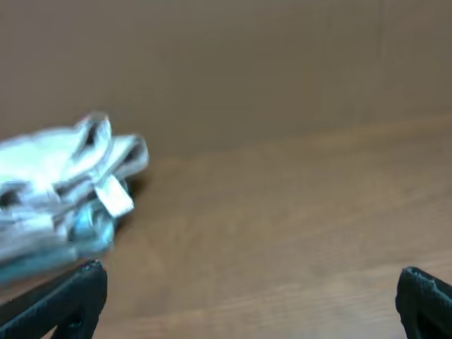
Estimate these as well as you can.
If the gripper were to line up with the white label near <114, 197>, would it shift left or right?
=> left
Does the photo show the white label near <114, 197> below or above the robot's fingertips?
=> above
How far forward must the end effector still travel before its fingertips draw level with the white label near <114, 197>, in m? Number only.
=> 0.282
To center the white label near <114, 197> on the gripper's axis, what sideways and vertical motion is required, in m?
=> 0.189 to the left, then 0.141 down
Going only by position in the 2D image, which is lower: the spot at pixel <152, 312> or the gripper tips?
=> the spot at pixel <152, 312>
